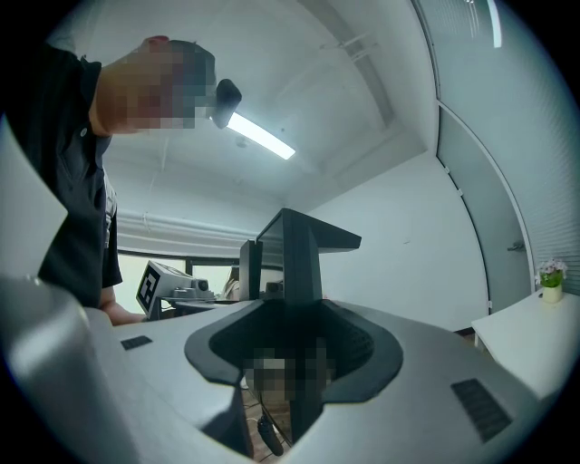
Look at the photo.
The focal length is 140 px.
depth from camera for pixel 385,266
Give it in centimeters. The distance from the camera to pixel 385,266 is 165.5 cm.
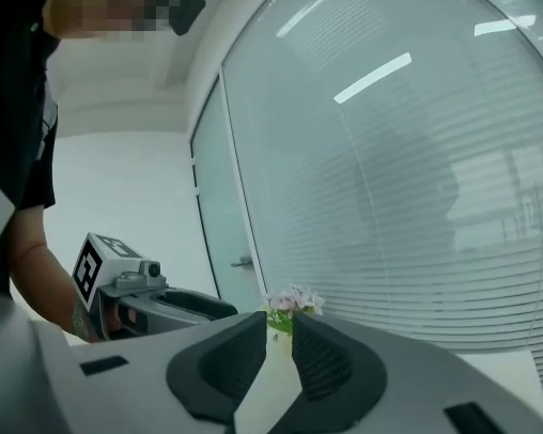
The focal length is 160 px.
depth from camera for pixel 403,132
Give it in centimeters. The distance from the camera to pixel 403,132 is 27.7 cm.
